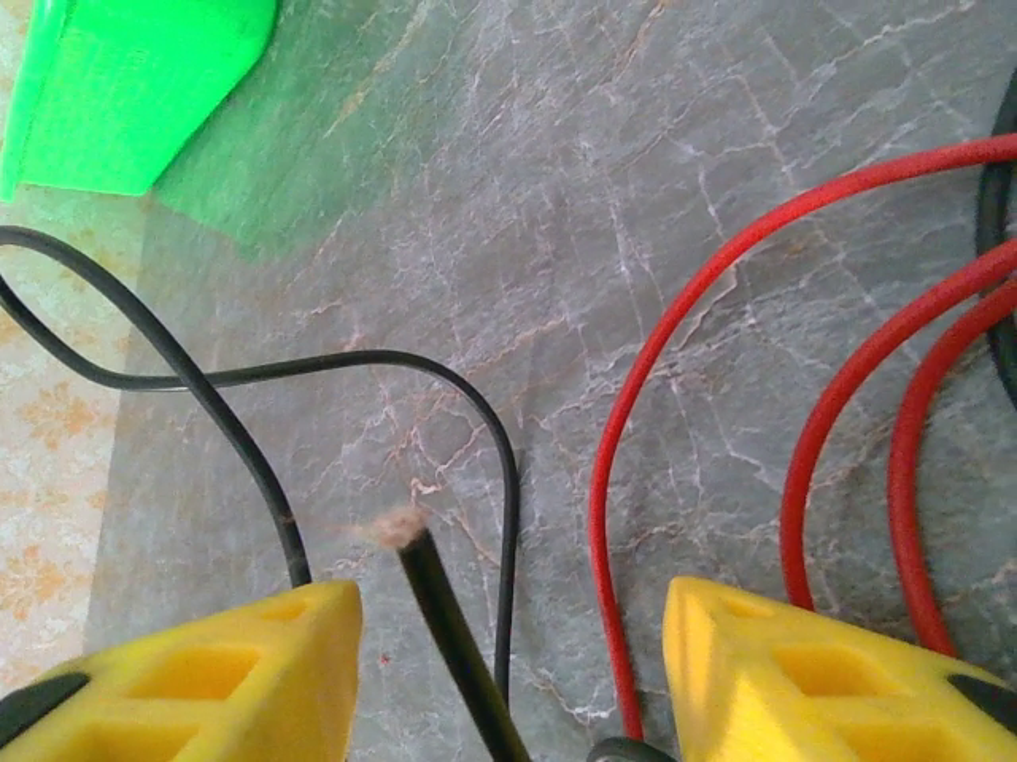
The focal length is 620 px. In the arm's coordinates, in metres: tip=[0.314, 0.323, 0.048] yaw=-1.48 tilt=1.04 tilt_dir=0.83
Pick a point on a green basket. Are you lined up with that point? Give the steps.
Green basket: pixel (121, 78)
Going straight down, the gripper lands at: (651, 593)
Offset right in the image ≈ -0.276 m
Offset up in the image ≈ 0.243 m
Image right, in the arm's axes = (cos(yaw), sin(yaw)) = (cos(-1.48), sin(-1.48)) = (0.091, -0.996)
Image up, in the arm's axes = (-sin(yaw), cos(yaw)) = (0.996, 0.091)
Move = offset right × image right + offset up × image up = -0.276 × (0.091, -0.996) + 0.243 × (0.996, 0.091) = (0.217, 0.297) m
Goal = tip + move = (0.314, 0.323) + (0.217, 0.297) = (0.531, 0.620) m
Distance to move = √(0.217² + 0.297²) = 0.368 m
Lined up (within 0.02 m)? 0.368 ≥ 0.02, so no
